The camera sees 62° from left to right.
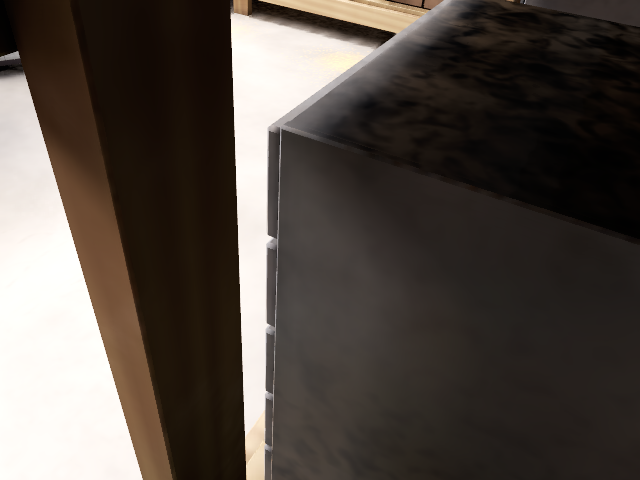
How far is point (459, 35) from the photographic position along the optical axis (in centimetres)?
48.0

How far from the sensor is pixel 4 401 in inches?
36.83

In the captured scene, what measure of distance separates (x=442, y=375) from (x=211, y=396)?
0.545ft

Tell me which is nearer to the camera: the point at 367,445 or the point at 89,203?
the point at 89,203

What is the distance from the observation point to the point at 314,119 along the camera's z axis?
332 millimetres

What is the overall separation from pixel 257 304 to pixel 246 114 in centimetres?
90.9

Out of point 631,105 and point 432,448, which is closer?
point 631,105

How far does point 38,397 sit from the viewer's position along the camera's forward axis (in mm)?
946

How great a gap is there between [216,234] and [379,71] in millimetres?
187

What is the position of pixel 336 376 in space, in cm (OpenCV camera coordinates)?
(1.4, 11.2, 43.6)

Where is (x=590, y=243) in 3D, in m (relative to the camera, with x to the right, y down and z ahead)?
(0.138, 0.002, 0.269)

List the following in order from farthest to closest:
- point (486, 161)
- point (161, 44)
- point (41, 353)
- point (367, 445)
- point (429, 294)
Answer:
1. point (41, 353)
2. point (367, 445)
3. point (429, 294)
4. point (486, 161)
5. point (161, 44)

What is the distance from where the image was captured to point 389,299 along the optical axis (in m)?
0.359

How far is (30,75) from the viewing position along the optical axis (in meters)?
0.204

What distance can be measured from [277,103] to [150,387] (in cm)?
172.6

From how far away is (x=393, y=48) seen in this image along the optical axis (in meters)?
0.441

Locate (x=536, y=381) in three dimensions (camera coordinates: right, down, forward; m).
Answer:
(0.138, 0.090, 0.337)

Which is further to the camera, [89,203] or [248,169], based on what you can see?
[248,169]

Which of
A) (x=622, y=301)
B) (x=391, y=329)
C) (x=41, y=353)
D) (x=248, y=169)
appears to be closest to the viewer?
(x=622, y=301)

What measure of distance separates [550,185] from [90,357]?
959 millimetres

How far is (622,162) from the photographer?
31.7 centimetres

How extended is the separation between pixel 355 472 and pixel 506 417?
195 millimetres

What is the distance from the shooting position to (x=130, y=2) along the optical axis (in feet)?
0.634
